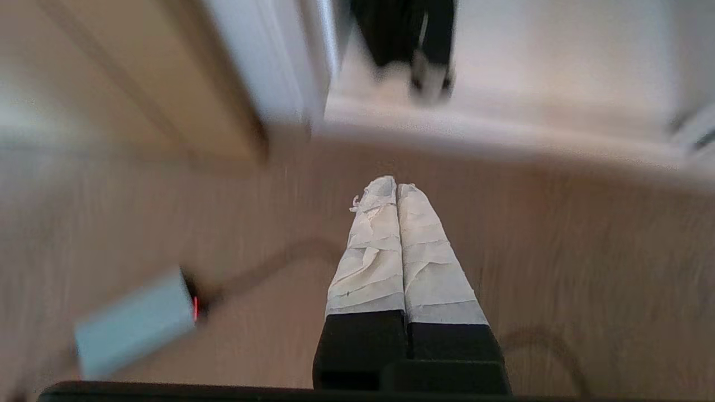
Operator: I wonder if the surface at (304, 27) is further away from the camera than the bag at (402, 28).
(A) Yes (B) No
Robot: B
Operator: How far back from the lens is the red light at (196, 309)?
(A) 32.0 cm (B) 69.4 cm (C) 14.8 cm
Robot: B
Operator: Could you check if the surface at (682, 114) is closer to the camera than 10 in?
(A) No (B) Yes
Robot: A
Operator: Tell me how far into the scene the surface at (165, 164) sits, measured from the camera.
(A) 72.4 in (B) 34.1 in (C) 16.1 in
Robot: B
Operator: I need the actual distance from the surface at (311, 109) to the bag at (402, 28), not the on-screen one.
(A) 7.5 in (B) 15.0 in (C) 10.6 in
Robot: C
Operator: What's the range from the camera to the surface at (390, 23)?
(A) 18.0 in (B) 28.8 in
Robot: B
